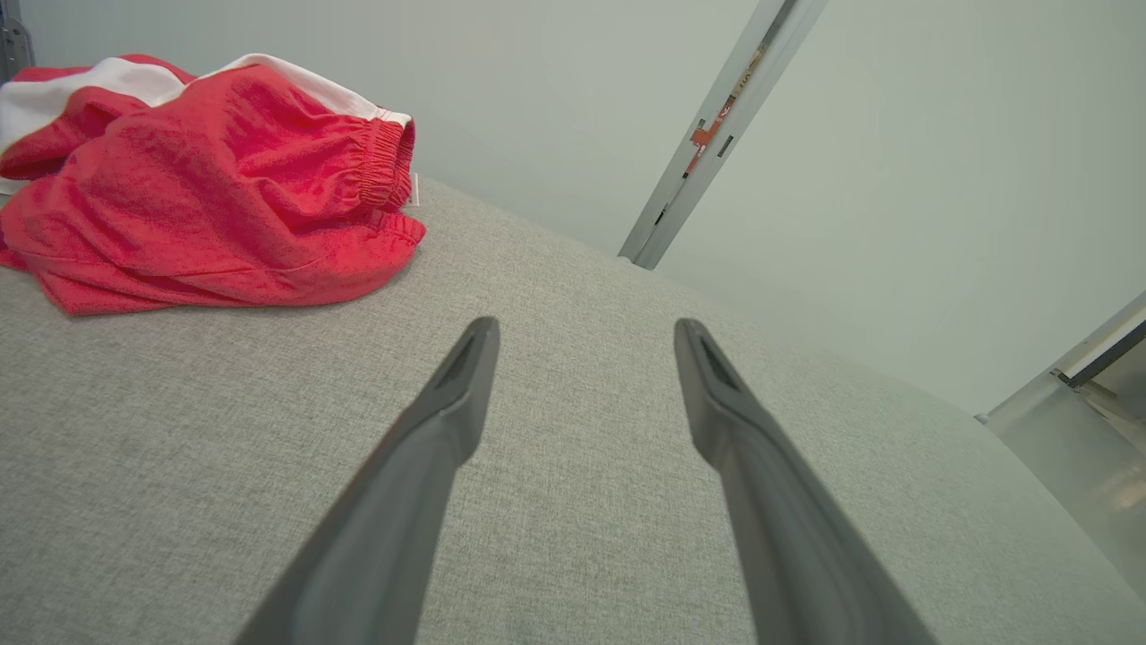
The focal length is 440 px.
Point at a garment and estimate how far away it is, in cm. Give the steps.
Pixel: (214, 189)
Opposite edges: (205, 75), (215, 306)
Size in pixels = sqrt((215 - 205)^2 + (306 - 75)^2) = 231 px
True size: about 11.1 cm
Depth = focal length * true size / size in pixels = 440 * 11.1 / 231 = 21.1 cm
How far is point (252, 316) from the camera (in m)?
0.22
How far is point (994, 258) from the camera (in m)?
0.79
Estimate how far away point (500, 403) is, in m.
0.24
